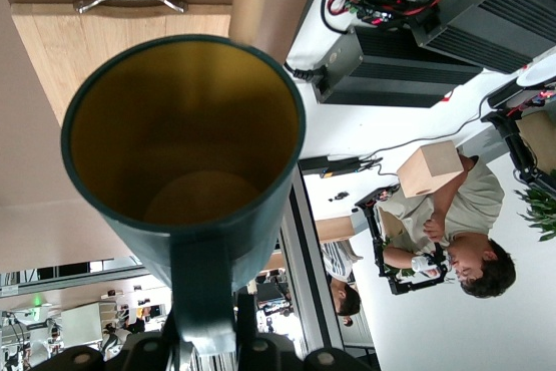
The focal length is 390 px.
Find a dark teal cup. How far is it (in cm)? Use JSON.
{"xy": [182, 133], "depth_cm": 18.3}
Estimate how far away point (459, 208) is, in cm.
165.0
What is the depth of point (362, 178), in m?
1.268
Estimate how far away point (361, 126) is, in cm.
87.4
